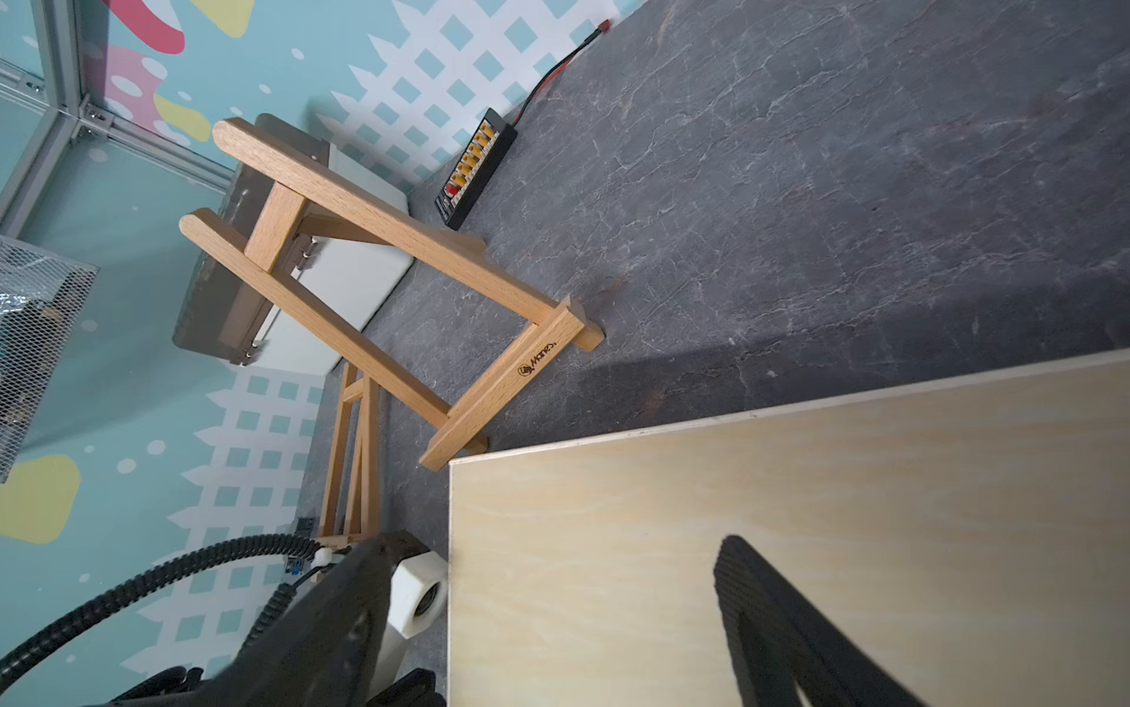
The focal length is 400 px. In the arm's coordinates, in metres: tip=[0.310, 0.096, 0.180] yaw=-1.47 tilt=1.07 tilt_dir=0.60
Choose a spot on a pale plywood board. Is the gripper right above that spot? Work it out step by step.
Pale plywood board: at (951, 585)
Where the gripper would land: (772, 548)
Gap right in the image ≈ 0.070 m
Gap up in the image ≈ -0.008 m
Image right, in the arm's axes = (cos(yaw), sin(yaw)) = (cos(-1.47), sin(-1.47)) = (0.101, -0.995)
Image up, in the arm's axes = (-sin(yaw), cos(yaw)) = (0.995, 0.101)
Move = gap right × image right + gap up × image up = 0.070 × (0.101, -0.995) + (-0.008) × (0.995, 0.101) = (-0.001, -0.070) m
Target = tip + move = (0.310, 0.096) + (-0.001, -0.070) = (0.309, 0.026) m
Distance to move = √((-0.001)² + (-0.070)²) = 0.070 m
Lined up (within 0.02 m)? 0.070 ≥ 0.02, so no
